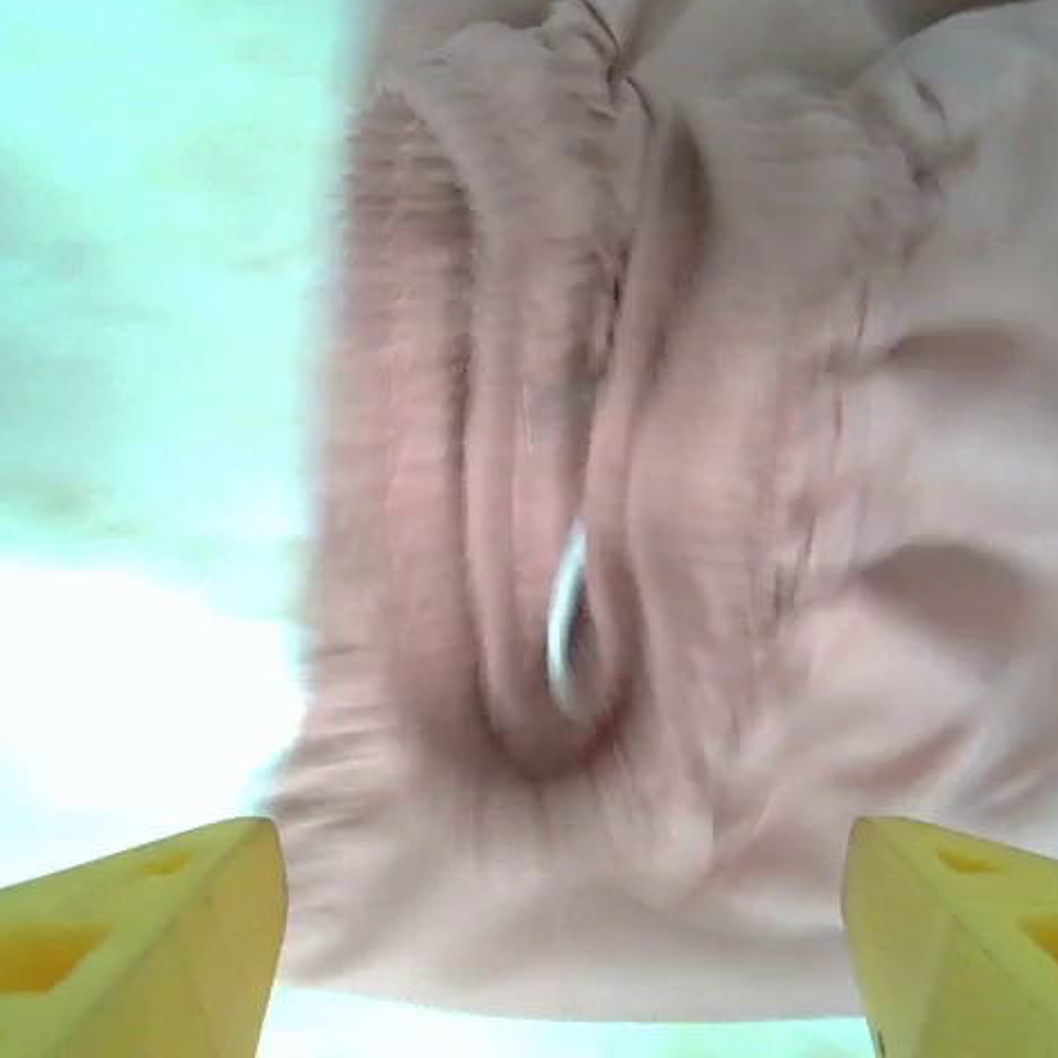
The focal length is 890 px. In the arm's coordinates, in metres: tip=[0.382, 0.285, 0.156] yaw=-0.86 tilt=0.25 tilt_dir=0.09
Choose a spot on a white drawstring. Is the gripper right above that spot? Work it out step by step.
White drawstring: at (567, 589)
Where the gripper would land: (484, 542)
Offset right in the image ~ 0.020 m
Offset up in the image ~ -0.013 m
Image right, in the arm's axes = (cos(yaw), sin(yaw)) = (cos(-0.86), sin(-0.86)) = (0.652, -0.758)
Image up, in the arm's axes = (-sin(yaw), cos(yaw)) = (0.758, 0.652)
Move = offset right * image right + offset up * image up = 0.020 * (0.652, -0.758) + (-0.013) * (0.758, 0.652) = (0.003, -0.024) m
New position = tip + move = (0.382, 0.285) + (0.003, -0.024) = (0.385, 0.261) m
Length of the move = sqrt(0.003**2 + (-0.024)**2) = 0.024 m
Lined up (within 0.02 m)? 0.024 >= 0.02, so no
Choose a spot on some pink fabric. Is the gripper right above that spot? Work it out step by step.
Pink fabric: at (862, 301)
Where the gripper would land: (484, 542)
Offset right in the image ~ 0.089 m
Offset up in the image ~ 0.056 m
Image right, in the arm's axes = (cos(yaw), sin(yaw)) = (cos(-0.86), sin(-0.86)) = (0.652, -0.758)
Image up, in the arm's axes = (-sin(yaw), cos(yaw)) = (0.758, 0.652)
Move = offset right * image right + offset up * image up = 0.089 * (0.652, -0.758) + 0.056 * (0.758, 0.652) = (0.100, -0.031) m
New position = tip + move = (0.382, 0.285) + (0.100, -0.031) = (0.482, 0.254) m
Length of the move = sqrt(0.100**2 + (-0.031)**2) = 0.105 m
Lined up (within 0.02 m)? 0.105 >= 0.02, so no
